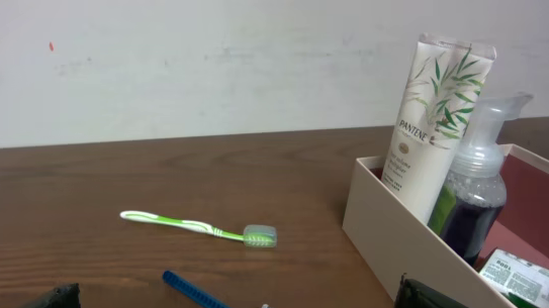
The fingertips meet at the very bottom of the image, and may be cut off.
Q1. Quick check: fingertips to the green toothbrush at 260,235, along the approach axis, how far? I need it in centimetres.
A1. ~22.3 centimetres

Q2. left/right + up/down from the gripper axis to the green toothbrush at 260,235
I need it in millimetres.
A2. Right 31 millimetres / down 136 millimetres

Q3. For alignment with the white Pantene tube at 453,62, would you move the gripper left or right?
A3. Right

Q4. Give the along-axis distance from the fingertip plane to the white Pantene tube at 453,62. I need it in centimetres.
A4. ~17.9 centimetres

